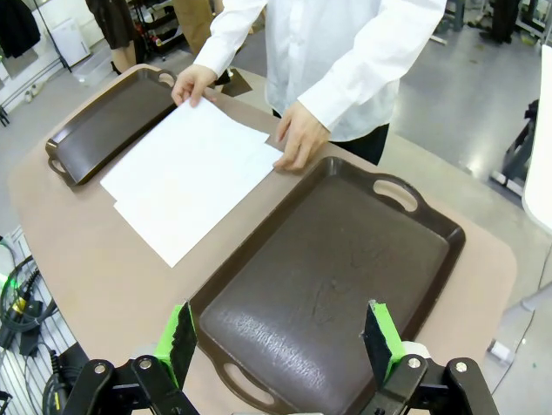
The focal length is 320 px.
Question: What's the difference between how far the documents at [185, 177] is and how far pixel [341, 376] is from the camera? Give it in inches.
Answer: 9.2 in.

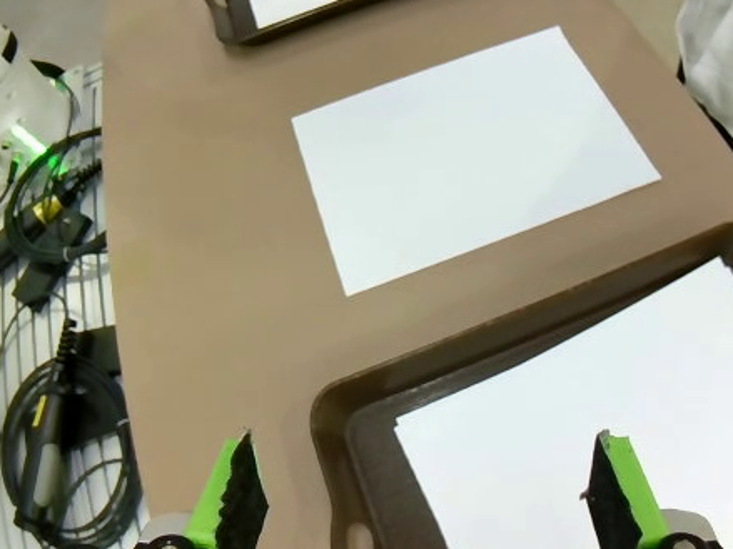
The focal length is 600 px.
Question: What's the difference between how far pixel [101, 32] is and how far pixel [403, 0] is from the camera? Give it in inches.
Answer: 60.7 in.

